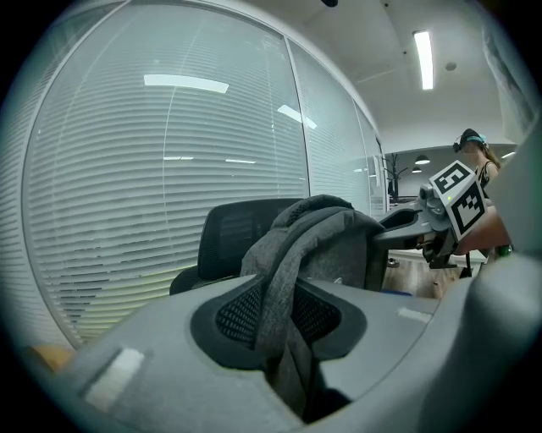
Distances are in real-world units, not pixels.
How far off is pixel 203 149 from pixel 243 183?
0.504 ft

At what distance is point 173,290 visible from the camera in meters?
0.21

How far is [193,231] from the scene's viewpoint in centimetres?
30.6

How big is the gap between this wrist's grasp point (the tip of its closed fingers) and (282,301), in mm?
34

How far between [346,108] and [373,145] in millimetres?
1053

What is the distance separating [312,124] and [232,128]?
46.1 cm

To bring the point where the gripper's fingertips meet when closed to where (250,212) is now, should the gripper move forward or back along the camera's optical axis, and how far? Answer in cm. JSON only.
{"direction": "forward", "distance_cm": 19.2}

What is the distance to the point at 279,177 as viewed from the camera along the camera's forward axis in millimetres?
473

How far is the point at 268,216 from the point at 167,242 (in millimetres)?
268

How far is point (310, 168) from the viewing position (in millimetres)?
556

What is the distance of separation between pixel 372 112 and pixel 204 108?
10.784 feet

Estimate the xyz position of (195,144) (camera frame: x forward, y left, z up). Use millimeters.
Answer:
(294, 213, 196)

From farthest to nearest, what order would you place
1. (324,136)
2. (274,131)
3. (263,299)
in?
(324,136) → (274,131) → (263,299)

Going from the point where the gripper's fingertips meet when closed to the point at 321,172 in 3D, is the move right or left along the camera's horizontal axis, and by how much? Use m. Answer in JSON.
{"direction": "right", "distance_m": 0.243}

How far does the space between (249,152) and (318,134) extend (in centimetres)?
45.8

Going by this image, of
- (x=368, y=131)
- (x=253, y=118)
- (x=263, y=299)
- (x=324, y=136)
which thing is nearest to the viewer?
(x=263, y=299)

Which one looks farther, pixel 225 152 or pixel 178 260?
pixel 225 152

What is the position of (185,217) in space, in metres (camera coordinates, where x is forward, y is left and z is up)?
(0.293, 0.224, -0.007)

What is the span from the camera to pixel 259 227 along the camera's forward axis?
1.003ft

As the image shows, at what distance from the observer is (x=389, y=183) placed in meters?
1.51

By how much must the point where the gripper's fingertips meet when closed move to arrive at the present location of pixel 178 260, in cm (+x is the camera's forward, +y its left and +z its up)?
(17.0, 25.5, -6.7)

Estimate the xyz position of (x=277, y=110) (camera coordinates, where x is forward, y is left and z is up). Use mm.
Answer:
(453, -19, 446)

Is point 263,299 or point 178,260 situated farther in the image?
point 178,260

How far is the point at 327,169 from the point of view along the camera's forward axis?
2.151 ft

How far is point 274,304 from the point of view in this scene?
7.8 cm

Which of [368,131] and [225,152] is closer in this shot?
[225,152]

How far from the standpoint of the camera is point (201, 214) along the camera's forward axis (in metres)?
0.32
